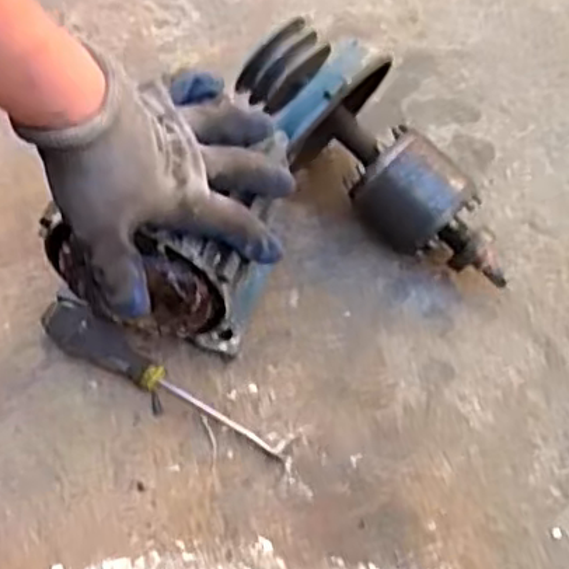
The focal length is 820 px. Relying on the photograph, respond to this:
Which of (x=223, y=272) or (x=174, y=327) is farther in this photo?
(x=174, y=327)

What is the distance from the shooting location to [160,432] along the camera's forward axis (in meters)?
0.566

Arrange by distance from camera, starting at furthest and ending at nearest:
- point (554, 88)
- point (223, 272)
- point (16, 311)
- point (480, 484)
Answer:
1. point (554, 88)
2. point (16, 311)
3. point (480, 484)
4. point (223, 272)

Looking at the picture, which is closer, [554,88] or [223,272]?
[223,272]

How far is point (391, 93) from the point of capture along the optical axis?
0.714 metres

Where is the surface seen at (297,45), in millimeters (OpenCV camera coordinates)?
(10, -176, 598)

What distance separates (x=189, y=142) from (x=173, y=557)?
0.261 metres

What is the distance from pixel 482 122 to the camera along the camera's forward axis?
69.7cm

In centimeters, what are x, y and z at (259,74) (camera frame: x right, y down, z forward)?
(-1.8, -15.4, 60.0)

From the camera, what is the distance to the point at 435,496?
54.4 cm

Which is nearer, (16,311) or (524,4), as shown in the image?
(16,311)

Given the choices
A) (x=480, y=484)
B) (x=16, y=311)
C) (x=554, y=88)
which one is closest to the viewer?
(x=480, y=484)

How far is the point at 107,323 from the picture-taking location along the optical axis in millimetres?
579

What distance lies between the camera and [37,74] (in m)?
0.364

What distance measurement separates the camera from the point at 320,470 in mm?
553

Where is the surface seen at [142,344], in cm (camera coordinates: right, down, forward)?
(-10.2, 4.3, 59.3)

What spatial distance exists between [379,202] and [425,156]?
0.046 meters

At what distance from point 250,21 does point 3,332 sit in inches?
14.62

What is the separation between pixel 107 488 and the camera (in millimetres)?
548

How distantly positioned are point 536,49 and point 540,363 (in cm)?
30.4

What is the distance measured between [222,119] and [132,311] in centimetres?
12.6

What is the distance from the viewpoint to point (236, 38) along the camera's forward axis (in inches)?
29.88

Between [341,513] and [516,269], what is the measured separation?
22.6 centimetres
